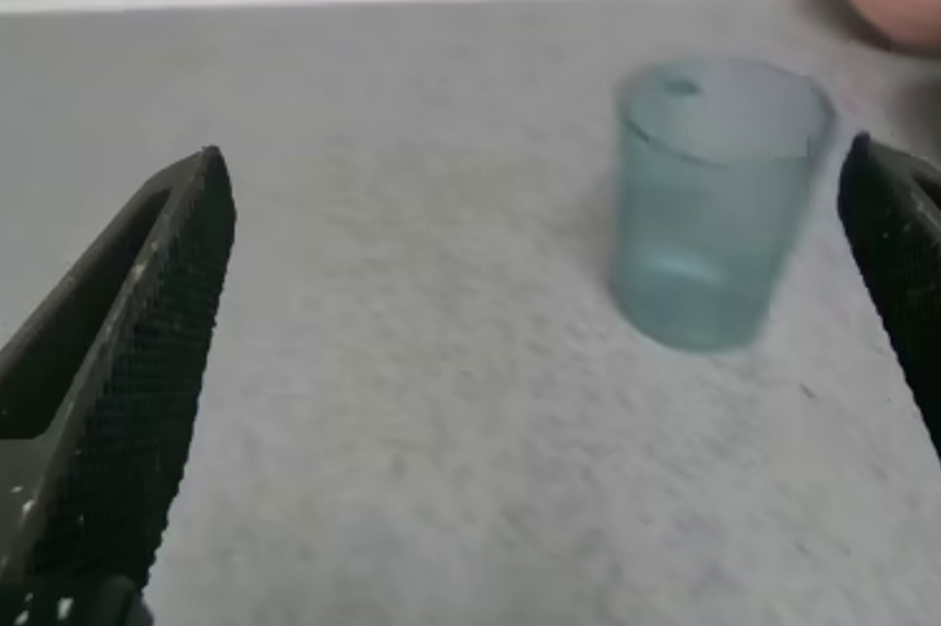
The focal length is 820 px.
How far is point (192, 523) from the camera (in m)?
0.304
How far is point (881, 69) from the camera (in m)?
0.552
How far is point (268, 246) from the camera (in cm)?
42.8
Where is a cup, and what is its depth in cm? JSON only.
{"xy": [715, 205], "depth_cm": 31.5}
